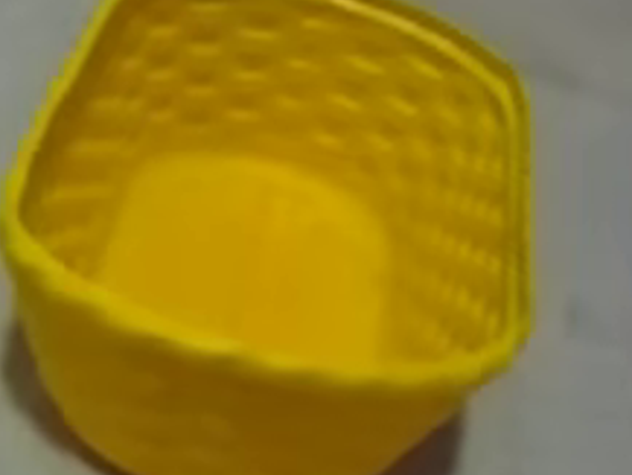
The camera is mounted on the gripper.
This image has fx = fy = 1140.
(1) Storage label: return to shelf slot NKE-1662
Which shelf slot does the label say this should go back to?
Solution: The label says it should go back to shelf slot NKE-1662.
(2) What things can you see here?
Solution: There is just an empty yellow basket on a pale grey surface.
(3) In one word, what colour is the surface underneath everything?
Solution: Grey
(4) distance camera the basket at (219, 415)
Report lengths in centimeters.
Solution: 35.3 centimeters
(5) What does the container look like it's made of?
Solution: Plastic, with a woven-look texture
